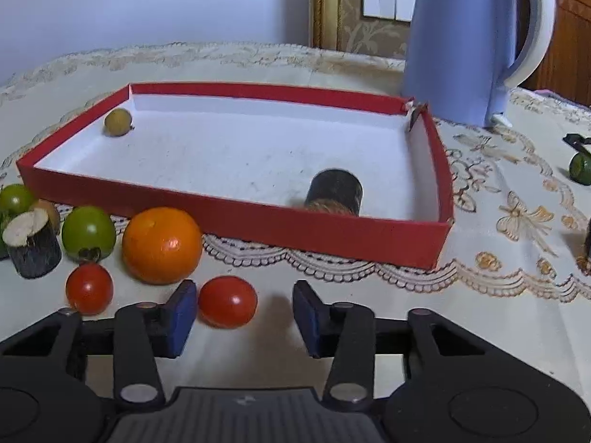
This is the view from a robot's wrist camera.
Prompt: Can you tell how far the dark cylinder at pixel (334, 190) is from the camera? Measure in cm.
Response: 19.5cm.

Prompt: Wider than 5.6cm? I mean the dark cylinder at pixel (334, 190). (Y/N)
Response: N.

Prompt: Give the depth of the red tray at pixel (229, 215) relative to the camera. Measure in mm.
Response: 200mm.

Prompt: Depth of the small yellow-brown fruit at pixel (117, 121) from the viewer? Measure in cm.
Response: 32.3cm.

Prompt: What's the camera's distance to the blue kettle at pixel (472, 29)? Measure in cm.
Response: 29.3cm.

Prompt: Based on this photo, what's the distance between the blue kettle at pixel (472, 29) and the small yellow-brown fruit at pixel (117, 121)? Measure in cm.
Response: 38.6cm.

